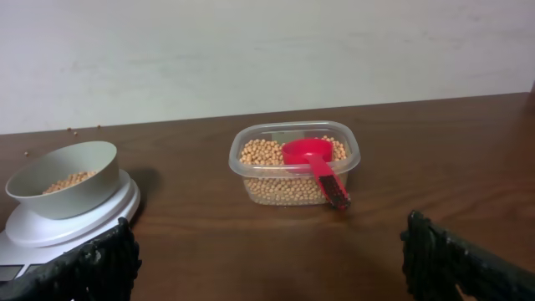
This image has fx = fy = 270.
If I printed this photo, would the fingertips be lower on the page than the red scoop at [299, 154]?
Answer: yes
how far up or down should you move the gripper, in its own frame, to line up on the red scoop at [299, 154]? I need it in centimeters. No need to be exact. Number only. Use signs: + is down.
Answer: 8
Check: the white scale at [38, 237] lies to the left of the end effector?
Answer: yes
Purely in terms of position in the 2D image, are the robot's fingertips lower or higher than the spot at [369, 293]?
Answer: higher
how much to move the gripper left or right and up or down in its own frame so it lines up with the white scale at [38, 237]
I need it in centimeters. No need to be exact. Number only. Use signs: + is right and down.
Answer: -25, 14
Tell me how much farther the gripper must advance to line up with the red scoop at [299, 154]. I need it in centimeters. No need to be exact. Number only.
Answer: 24
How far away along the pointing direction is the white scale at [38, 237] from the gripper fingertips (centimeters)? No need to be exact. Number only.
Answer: 16
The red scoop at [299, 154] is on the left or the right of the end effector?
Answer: right
